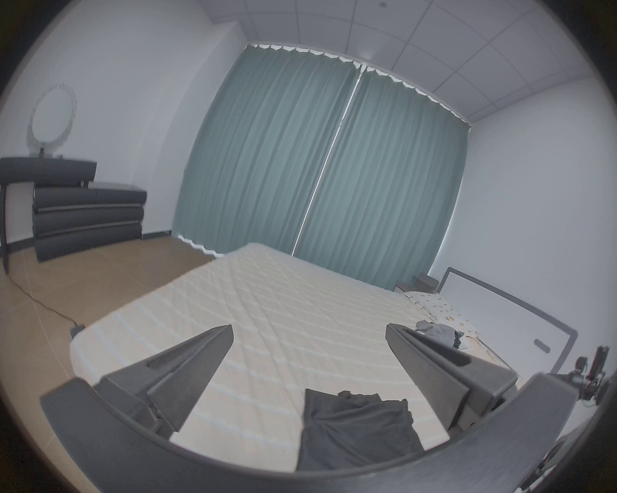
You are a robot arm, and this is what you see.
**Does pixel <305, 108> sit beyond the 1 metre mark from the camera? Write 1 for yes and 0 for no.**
1

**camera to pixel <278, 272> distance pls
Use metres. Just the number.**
1.05

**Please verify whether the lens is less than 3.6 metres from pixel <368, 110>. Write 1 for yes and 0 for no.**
1

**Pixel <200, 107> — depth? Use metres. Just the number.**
1.40

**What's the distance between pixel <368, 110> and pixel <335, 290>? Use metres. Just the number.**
1.95

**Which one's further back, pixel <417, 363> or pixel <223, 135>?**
pixel <223, 135>

